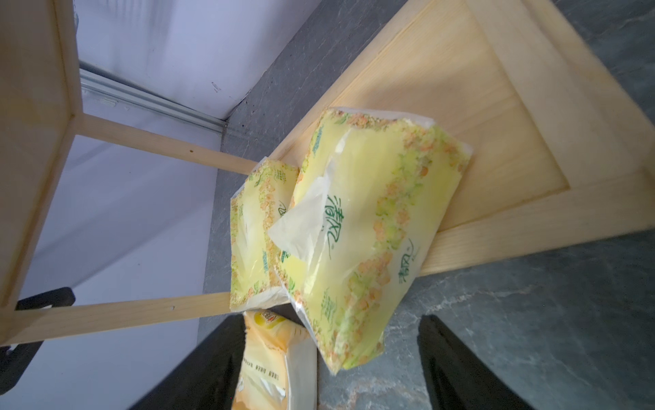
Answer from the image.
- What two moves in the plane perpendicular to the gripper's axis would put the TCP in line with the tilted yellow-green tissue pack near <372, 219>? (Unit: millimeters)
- right by 20 mm; up by 31 mm
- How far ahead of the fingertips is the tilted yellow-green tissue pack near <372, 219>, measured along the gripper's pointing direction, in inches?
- 1.3 in
